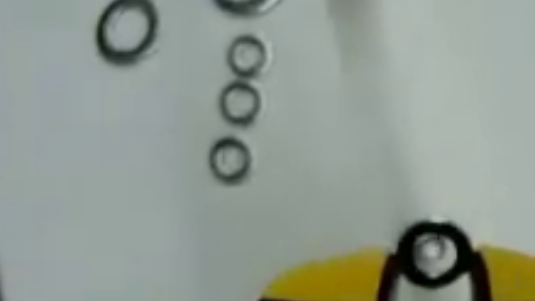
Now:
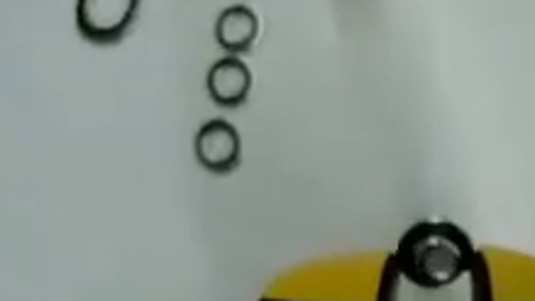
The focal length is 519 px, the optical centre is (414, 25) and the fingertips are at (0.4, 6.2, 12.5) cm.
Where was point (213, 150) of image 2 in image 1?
[225, 164]
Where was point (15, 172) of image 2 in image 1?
[34, 182]
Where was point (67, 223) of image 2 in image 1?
[84, 230]
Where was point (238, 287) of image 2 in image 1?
[239, 289]
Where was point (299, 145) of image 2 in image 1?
[305, 160]
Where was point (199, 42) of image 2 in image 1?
[211, 67]
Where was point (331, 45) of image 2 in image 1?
[334, 72]
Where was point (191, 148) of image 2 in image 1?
[205, 162]
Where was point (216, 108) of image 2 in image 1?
[227, 127]
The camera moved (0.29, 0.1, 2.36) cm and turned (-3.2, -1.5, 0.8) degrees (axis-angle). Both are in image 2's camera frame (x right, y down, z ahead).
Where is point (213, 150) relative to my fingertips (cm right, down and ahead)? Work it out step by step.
In image 1: (225, 164)
Lens distortion: noticeable, but triangulation still works here
Without the rotation = (225, 164) rotated by (3.2, 1.5, -0.8) degrees = (244, 135)
Parallax in x = 244 - 213 = 31 px
Pixels from centre = 244 - 414 = -170 px
Depth = (focal length * move right - pixels from centre * move ahead) / parallax = (519 * 0.29 - (-170) * 2.36) / 31 = (150.51 - (-401.2)) / 31 = 551.71 / 31 = 17.8 cm
Right of the camera ~ -7.4 cm
Down from the camera ~ 4.6 cm
From the fingertips = (right, down, depth) - fingertips = (-7.4, 4.6, 17.8) - (0.4, 6.2, 12.5) = (-7.8, -1.6, 5.3) cm
If I closed now, would that point be between the fingertips? no
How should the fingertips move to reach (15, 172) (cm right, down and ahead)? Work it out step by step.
In image 1: (34, 182)
Lens distortion: too large to triangulate
Estimated depth ~ 16.5 cm
Right of the camera ~ -16.8 cm
Down from the camera ~ 6.2 cm
From the fingertips = (right, down, depth) - fingertips = (-16.8, 6.2, 16.5) - (0.4, 6.2, 12.5) = (-17.2, 0.0, 4.0) cm
If I closed now, would that point be between the fingertips? no
